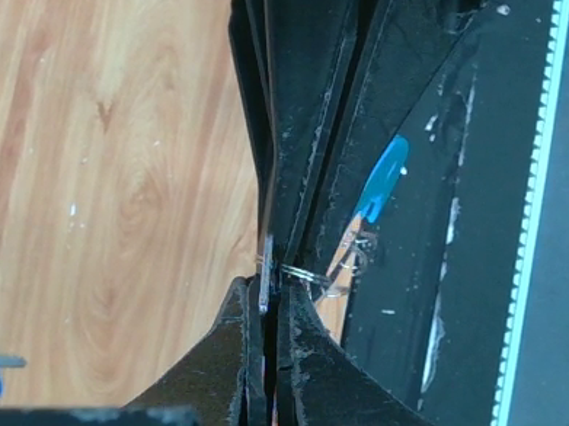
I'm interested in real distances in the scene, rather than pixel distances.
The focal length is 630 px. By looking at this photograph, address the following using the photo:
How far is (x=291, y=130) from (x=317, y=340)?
0.147 ft

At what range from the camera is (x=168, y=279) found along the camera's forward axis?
1.514ft

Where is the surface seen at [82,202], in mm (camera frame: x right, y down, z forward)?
(-150, -7, 462)

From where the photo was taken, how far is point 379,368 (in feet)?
1.515

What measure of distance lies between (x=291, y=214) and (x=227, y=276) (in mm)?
333

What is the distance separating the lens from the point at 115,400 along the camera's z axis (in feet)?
1.481

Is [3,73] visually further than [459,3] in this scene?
Yes

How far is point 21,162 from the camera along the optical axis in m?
0.462

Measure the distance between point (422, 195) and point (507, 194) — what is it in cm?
6.5

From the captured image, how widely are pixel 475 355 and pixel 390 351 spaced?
0.063 meters

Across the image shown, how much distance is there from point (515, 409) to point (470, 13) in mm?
416

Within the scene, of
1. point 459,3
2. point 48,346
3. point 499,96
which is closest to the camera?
point 459,3

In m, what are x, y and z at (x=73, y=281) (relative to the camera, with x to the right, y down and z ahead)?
(-0.155, 0.050, 0.457)

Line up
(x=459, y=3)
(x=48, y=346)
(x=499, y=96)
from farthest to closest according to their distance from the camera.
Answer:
(x=499, y=96) → (x=48, y=346) → (x=459, y=3)

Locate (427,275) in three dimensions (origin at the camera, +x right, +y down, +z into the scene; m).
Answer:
(0.106, 0.047, 0.470)

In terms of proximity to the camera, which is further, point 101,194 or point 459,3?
point 101,194

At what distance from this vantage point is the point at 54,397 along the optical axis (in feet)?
1.473

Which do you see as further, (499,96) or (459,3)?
(499,96)

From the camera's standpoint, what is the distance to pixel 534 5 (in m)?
0.492

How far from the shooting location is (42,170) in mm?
462

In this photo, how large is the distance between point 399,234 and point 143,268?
0.192 metres

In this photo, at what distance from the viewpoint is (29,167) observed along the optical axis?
1.516 ft

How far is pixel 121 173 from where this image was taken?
0.466 metres
